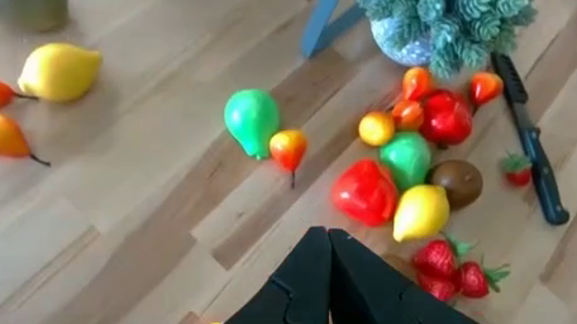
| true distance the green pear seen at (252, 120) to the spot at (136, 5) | 6.2 inches |
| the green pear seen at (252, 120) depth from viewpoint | 13.8 inches |
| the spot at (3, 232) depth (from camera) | 11.6 inches |
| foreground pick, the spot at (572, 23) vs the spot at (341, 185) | the spot at (341, 185) |
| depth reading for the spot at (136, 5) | 15.0 inches |
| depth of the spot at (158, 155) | 13.5 inches |
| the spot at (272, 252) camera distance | 13.4 inches |
